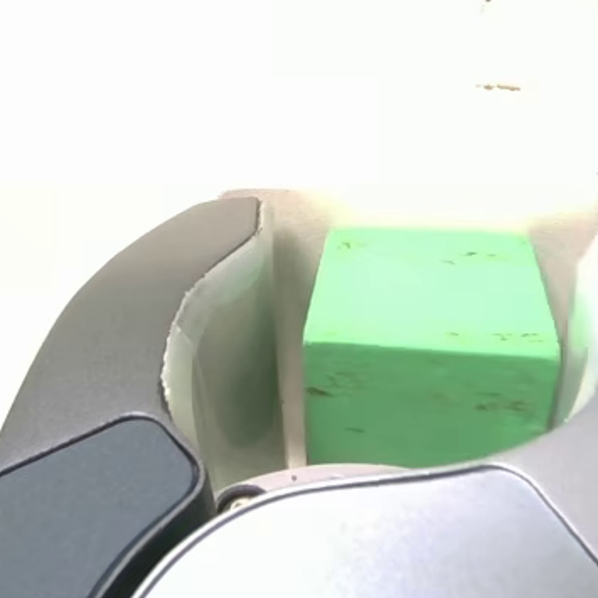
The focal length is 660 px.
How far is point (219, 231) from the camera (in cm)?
10.3
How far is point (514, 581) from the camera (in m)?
0.052
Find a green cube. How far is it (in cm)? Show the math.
Location: (430, 329)
Opposite edges: (304, 347), (558, 347)
Size in the image = 558 − 304 = 254 px
Real size ≈ 3.8 cm
Distance from the camera = focal length × real size / size in the image = 660 × 3.8 / 254 = 9.9 cm
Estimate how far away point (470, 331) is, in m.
0.100
